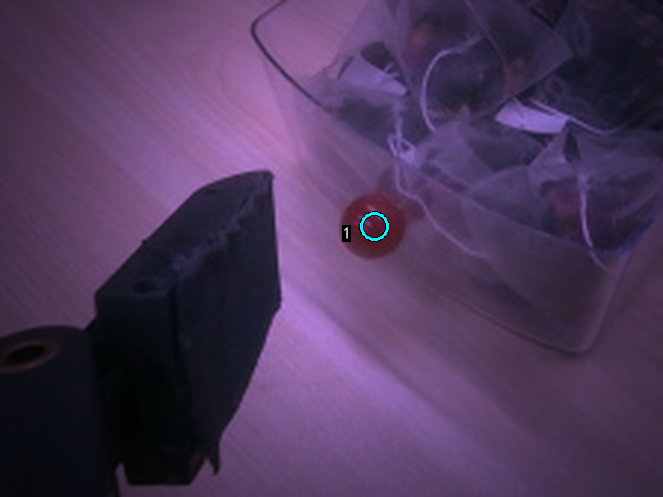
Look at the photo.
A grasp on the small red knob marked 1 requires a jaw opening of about 1.7 cm.
